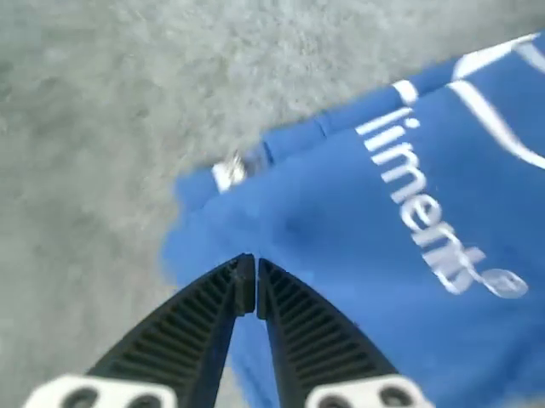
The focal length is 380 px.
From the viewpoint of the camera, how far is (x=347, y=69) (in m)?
0.143

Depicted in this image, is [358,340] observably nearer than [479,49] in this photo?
Yes

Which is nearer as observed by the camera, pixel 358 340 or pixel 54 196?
pixel 358 340

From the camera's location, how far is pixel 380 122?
148mm

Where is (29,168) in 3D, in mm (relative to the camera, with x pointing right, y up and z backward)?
(-100, 14, -154)

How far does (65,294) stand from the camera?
17.0 centimetres

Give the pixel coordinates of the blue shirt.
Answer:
(383, 255)

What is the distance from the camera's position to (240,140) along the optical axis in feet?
0.491

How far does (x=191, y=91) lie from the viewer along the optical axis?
145mm

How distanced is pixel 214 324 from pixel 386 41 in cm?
11.4

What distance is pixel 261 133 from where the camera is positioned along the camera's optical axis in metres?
0.149

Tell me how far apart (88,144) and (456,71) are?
0.469 ft

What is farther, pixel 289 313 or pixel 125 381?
pixel 289 313

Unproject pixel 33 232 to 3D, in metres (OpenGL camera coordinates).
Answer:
(-0.104, -0.012, -0.162)

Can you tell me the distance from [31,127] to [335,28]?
12.1 centimetres

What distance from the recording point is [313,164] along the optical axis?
0.498 feet

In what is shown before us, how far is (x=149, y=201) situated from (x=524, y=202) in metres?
0.150

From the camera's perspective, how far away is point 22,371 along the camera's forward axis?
0.183 meters
